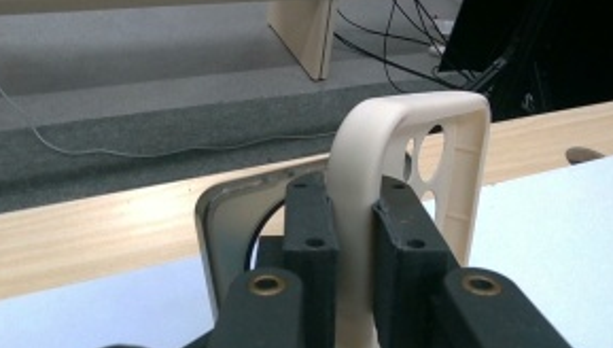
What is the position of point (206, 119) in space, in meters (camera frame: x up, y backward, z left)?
(0.183, -1.565, 0.338)

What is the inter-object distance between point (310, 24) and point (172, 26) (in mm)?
716

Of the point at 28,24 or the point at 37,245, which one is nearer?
the point at 37,245

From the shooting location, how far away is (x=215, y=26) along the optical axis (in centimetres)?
210.7

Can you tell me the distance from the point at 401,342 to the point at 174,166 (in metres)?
1.367

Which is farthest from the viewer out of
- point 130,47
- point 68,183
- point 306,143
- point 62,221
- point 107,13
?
point 107,13

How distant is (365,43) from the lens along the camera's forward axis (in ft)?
6.900

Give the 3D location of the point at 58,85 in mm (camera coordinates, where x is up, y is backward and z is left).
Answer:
(316, -1654, 894)

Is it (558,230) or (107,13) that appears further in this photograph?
(107,13)

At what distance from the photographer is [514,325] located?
0.061m

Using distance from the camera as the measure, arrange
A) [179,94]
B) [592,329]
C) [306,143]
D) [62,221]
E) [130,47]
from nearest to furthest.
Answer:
[592,329]
[62,221]
[306,143]
[179,94]
[130,47]

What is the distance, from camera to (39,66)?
5.682ft

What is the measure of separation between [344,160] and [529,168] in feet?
1.338

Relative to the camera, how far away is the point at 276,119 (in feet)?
5.247

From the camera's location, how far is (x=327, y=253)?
7.8cm

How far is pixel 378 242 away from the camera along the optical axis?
0.090m

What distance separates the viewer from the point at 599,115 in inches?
21.07

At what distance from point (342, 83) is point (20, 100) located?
114.9 centimetres

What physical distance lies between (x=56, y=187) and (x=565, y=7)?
4.941 ft

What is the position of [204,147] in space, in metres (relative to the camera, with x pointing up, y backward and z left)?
(0.083, -1.457, 0.322)

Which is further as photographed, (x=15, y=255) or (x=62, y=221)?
(x=62, y=221)

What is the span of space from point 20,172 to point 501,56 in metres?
1.493

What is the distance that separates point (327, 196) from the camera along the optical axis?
0.099 metres
